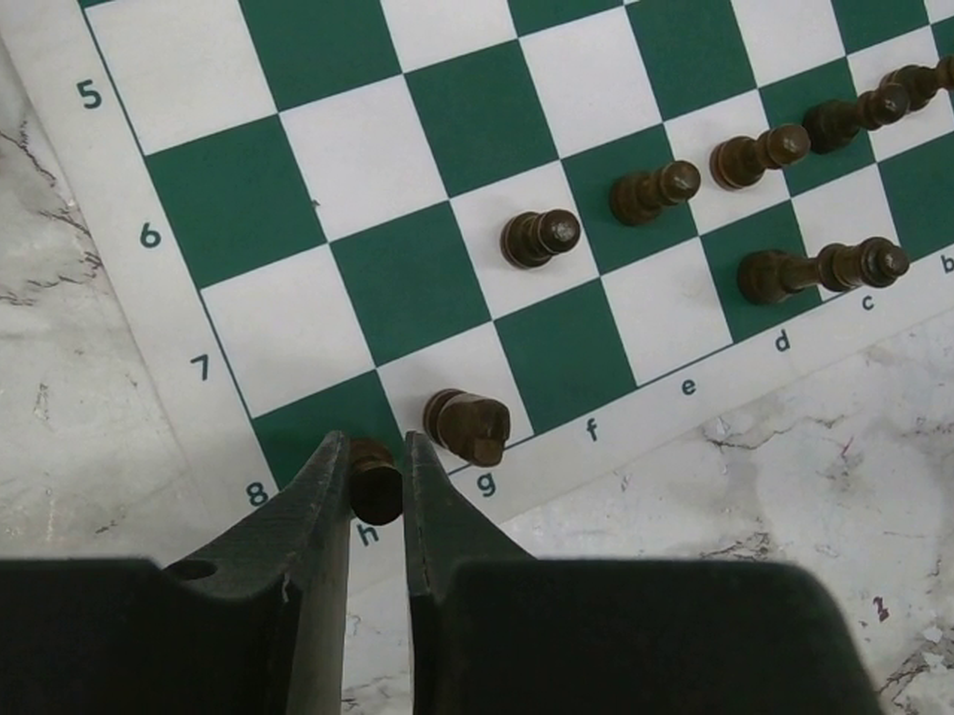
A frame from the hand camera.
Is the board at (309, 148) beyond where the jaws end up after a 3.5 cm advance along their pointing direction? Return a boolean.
true
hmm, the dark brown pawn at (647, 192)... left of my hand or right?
right
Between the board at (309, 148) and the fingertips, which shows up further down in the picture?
the fingertips
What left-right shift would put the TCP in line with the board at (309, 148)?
0.020 m left
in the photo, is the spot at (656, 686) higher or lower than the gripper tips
lower
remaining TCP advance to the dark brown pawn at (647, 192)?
around 0.073 m
